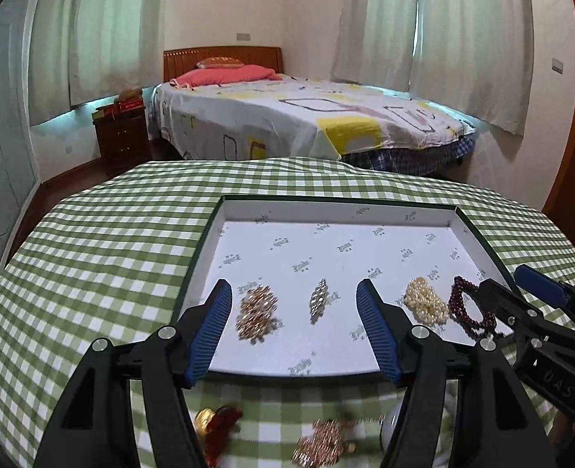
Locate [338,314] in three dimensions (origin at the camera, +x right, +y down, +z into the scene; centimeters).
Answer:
(4.5, 7.2, 20.7)

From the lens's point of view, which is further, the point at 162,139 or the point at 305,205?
the point at 162,139

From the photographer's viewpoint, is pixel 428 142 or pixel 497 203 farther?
pixel 428 142

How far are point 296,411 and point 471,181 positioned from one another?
6.184 ft

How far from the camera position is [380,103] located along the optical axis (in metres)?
0.997

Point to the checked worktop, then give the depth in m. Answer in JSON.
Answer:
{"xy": [96, 245], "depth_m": 0.261}

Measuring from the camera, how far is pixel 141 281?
224 mm

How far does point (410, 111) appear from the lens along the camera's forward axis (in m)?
0.989

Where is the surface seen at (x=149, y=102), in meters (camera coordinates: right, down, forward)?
(-1.269, -1.168, 1.742)

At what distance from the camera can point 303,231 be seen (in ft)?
0.981

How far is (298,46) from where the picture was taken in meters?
2.127

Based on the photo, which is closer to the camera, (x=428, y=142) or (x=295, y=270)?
(x=295, y=270)

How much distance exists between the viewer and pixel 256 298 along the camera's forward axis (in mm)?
206

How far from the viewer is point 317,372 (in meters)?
0.165

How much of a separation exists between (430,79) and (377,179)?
5.069ft

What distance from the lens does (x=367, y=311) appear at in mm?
99

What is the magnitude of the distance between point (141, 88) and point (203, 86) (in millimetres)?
713

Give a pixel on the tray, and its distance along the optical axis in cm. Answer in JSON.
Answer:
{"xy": [335, 213], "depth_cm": 30.6}

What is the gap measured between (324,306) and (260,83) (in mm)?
1840
